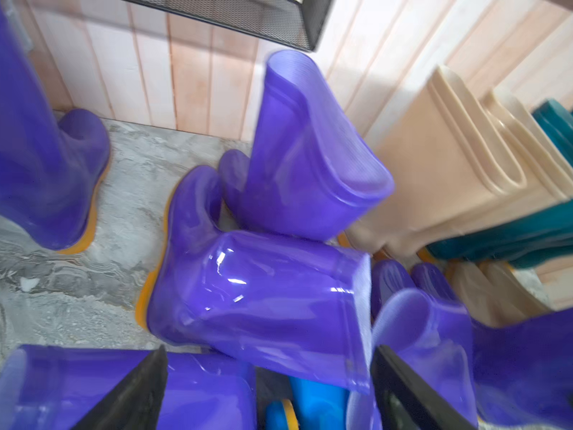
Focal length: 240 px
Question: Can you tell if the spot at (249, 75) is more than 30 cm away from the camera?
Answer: yes

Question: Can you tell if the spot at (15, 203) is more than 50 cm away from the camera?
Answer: no

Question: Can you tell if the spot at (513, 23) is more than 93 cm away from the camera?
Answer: no

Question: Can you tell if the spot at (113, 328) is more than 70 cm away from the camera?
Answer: no

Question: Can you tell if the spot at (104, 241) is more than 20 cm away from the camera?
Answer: yes

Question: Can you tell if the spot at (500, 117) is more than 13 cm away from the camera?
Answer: yes

